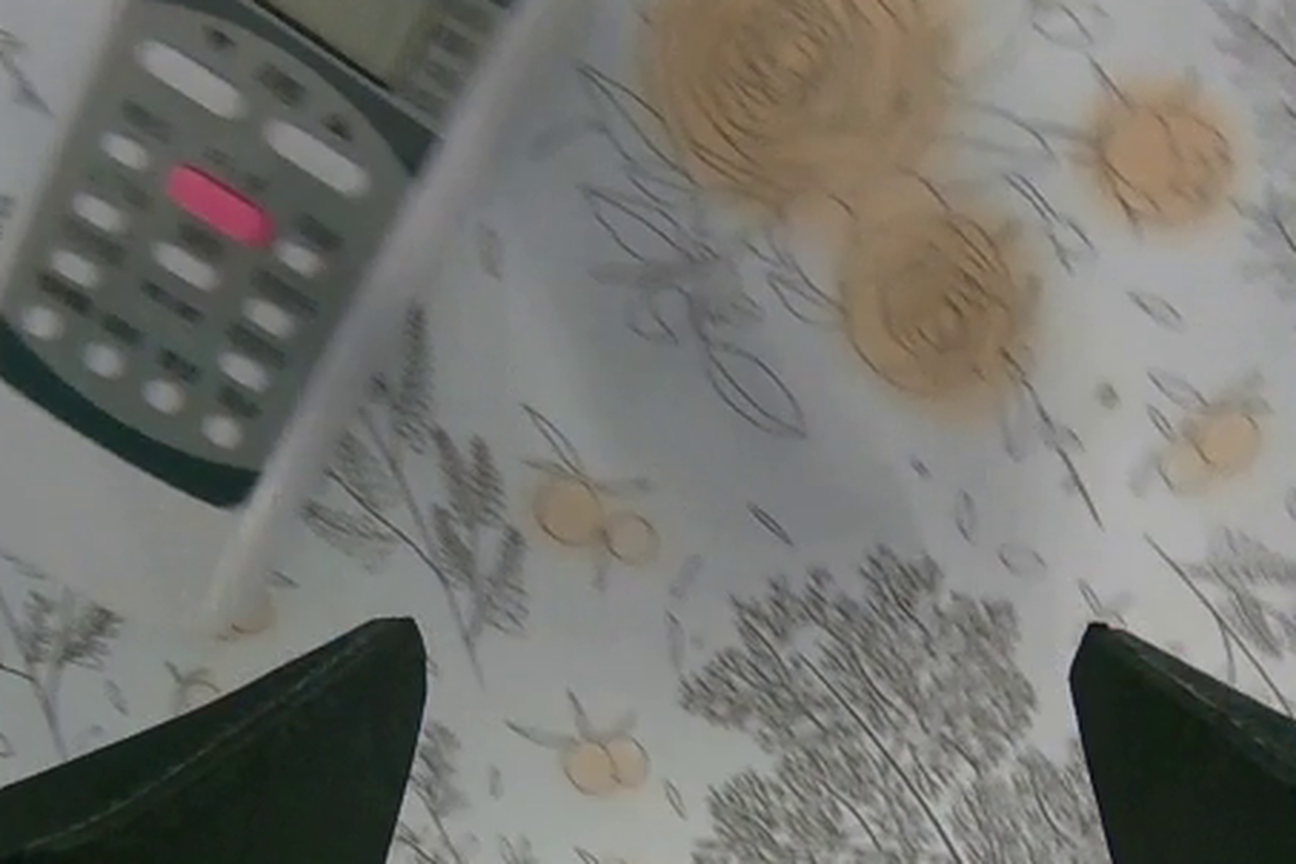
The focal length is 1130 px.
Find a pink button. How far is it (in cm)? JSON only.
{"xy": [198, 193], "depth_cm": 15.4}
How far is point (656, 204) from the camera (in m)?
0.171
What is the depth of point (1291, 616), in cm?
18.7
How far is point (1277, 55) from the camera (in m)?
0.161
